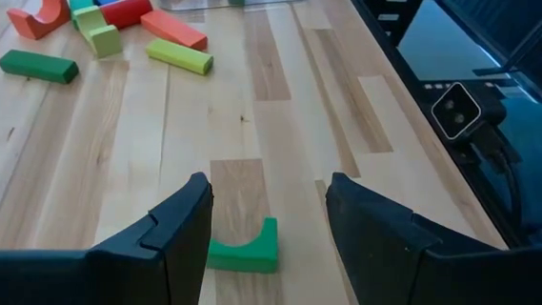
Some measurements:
In the image from the wrist camera, what shift lines the gripper up on the green arch block near (252, 256)? I need it in inches. 0.1in to the left, 3.3in down
Robot, how far forward along the tool axis is the green arch block near (252, 256) from your fingertips? I need it in inches. 2.4in
